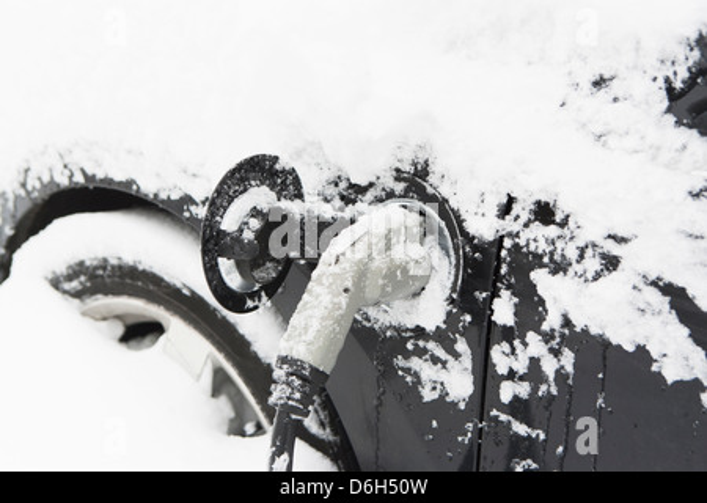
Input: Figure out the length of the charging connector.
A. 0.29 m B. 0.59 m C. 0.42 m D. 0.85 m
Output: A
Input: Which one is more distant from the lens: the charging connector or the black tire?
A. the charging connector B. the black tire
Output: B
